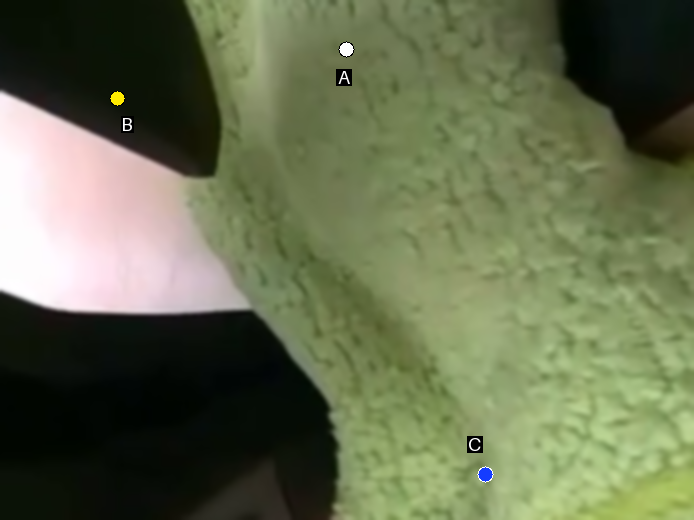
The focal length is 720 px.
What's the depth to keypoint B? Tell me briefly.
Keypoint B appears at a camera distance of 3.4 in.

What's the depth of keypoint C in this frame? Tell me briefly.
The camera depth at keypoint C is 3.5 in.

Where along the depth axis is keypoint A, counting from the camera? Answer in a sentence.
In this image, the depth of keypoint A is roughly 3.8 in.

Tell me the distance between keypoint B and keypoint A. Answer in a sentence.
In the real scene, keypoint B and keypoint A are separated by 1.1 in, point to point.

